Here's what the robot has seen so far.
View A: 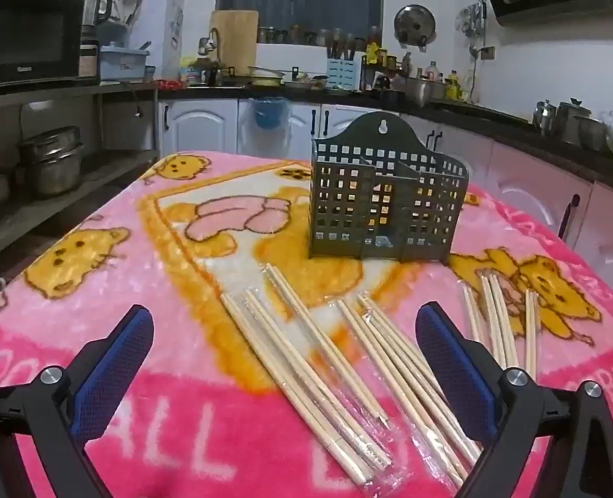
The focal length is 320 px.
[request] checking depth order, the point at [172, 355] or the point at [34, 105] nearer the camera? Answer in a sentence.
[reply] The closer one is the point at [172, 355].
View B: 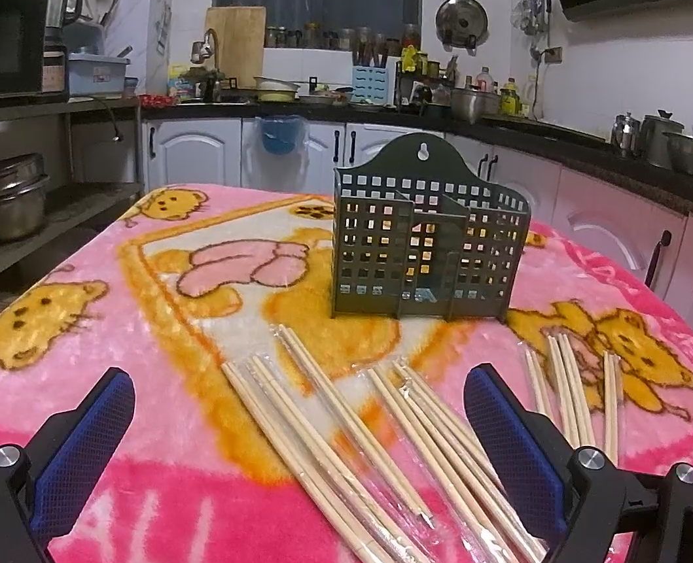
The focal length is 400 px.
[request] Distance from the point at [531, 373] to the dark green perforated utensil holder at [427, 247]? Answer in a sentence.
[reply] It's about 5.7 inches.
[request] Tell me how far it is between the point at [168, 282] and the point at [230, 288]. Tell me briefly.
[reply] Around 2.6 inches, point to point.
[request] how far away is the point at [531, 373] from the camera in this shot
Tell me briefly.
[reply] 11.6 inches.
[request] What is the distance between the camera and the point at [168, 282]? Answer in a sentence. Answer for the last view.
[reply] That's 15.1 inches.
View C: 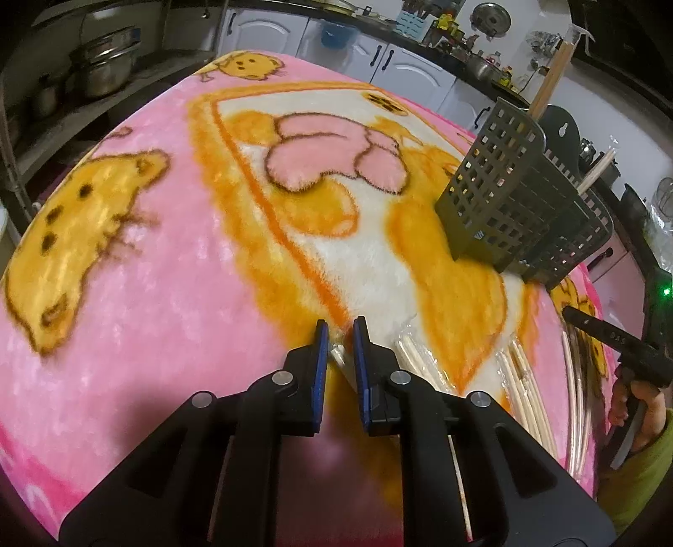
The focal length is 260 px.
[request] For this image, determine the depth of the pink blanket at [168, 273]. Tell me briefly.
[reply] Looks like 4.2 inches.
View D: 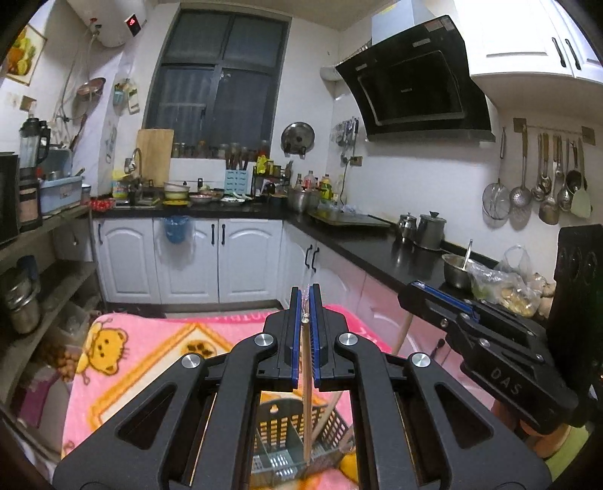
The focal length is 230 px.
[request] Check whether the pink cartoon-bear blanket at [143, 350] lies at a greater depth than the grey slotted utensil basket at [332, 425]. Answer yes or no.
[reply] Yes.
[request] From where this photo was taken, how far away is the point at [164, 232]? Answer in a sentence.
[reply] The camera is 47.2 inches from the point at [164, 232].
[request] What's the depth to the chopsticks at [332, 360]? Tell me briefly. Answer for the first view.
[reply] Approximately 8.7 inches.
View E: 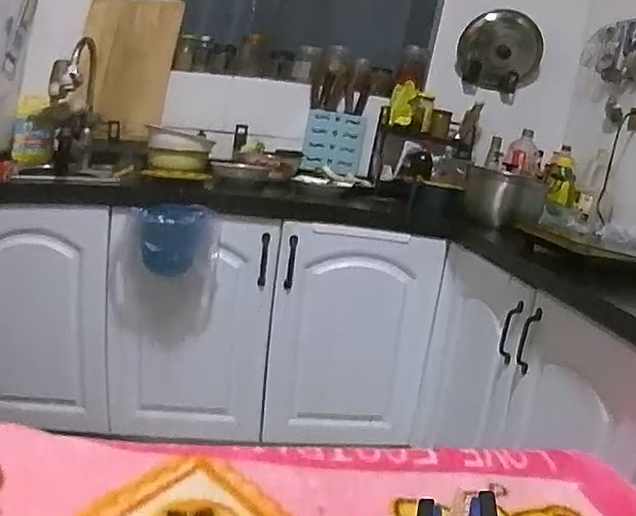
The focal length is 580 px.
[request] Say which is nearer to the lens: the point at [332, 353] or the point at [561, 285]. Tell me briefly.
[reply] Closer: the point at [561, 285]
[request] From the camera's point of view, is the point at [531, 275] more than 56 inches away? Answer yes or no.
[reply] No.
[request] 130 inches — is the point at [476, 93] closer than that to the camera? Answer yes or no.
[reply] Yes.
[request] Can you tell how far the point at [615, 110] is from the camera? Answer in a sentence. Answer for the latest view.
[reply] It's 64.3 inches away.
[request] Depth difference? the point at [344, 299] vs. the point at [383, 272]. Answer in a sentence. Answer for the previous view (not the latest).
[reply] The point at [344, 299] is farther by 8.8 inches.
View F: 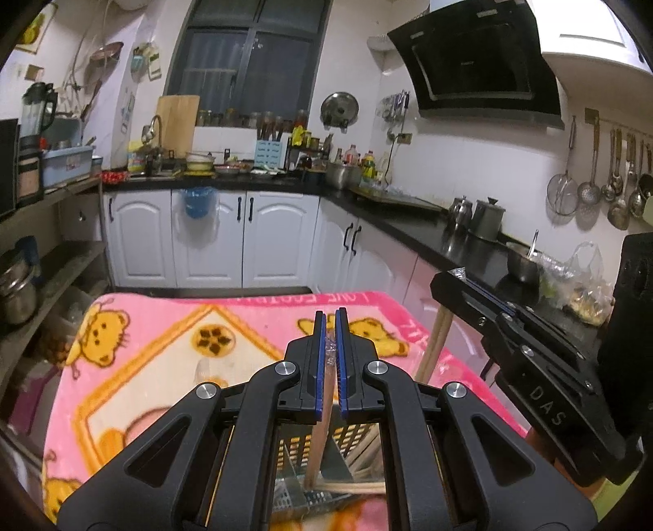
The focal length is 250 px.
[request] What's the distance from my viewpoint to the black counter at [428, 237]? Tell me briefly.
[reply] Estimated at 28.5 inches.
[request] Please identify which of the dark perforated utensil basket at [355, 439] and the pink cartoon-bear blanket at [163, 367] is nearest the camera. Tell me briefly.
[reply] Should be the dark perforated utensil basket.
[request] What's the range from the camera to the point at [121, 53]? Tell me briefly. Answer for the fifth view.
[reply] Looks like 66.8 inches.
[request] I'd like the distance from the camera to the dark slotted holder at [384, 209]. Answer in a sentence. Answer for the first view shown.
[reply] It's roughly 13.4 inches from the lens.
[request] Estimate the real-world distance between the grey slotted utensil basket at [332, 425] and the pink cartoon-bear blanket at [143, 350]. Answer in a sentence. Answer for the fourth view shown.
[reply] I'd say 17.8 inches.
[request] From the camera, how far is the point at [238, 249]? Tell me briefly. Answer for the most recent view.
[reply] Somewhere near 53.3 inches.
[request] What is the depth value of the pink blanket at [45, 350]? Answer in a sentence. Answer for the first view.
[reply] That's 7.0 inches.
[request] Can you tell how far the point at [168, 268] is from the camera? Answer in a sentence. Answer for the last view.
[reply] It's roughly 48.9 inches from the lens.
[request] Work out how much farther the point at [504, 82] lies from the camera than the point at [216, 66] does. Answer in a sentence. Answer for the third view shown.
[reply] The point at [504, 82] sits 30.8 inches further back.
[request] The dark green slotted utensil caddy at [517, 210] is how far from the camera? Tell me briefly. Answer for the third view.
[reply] Looks like 6.0 inches.
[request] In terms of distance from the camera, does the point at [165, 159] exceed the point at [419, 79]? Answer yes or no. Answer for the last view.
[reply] Yes.
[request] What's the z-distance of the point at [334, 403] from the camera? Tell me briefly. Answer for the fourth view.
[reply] Looks like 10.0 inches.
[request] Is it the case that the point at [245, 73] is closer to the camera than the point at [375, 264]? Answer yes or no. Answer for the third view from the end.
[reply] No.
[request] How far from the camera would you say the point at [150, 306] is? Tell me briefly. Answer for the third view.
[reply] Close to 3.8 inches.
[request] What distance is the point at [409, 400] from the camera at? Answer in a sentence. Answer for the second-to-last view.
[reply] Its depth is about 58.7 inches.
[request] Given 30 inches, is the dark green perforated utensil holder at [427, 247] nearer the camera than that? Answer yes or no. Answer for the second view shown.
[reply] Yes.
